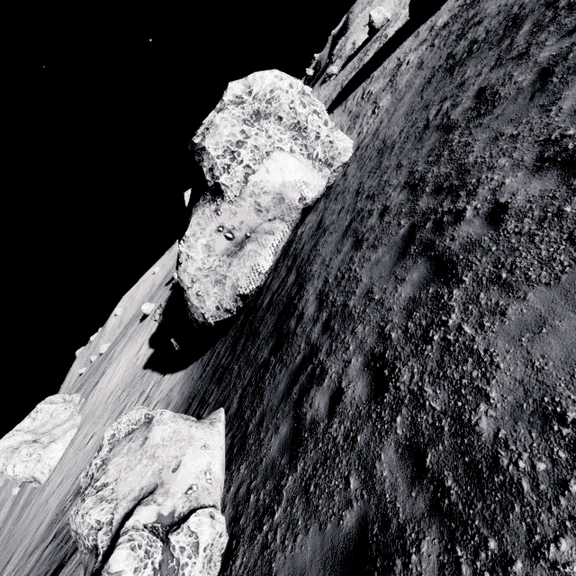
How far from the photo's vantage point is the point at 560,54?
19.6 feet

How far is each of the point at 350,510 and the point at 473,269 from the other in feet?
12.3

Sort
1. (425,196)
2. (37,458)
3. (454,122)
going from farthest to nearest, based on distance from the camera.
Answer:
(37,458) > (454,122) > (425,196)

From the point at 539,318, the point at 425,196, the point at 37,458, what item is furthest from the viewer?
the point at 37,458

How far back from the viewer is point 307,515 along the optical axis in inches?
163

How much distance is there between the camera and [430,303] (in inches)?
184

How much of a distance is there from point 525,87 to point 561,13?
291 cm

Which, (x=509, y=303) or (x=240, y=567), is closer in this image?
(x=509, y=303)

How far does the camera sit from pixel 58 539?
20.3m

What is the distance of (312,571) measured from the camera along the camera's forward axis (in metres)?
3.53

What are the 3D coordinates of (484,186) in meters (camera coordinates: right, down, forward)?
(3.66, -1.89, 5.36)

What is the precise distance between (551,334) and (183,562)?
20.0ft

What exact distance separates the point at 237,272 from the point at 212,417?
8657 mm

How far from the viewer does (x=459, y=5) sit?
16.9 meters

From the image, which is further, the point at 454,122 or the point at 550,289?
the point at 454,122

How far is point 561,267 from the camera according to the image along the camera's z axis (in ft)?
10.8

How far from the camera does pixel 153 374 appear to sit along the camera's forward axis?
3148 centimetres

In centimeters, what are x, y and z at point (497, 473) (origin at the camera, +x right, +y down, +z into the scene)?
(189, 168, 260)

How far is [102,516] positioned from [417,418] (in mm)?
6713

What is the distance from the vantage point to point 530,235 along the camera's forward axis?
3.89 meters

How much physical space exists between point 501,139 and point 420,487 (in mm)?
6536

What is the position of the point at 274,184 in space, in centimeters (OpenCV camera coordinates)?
(-68, -502, 1403)
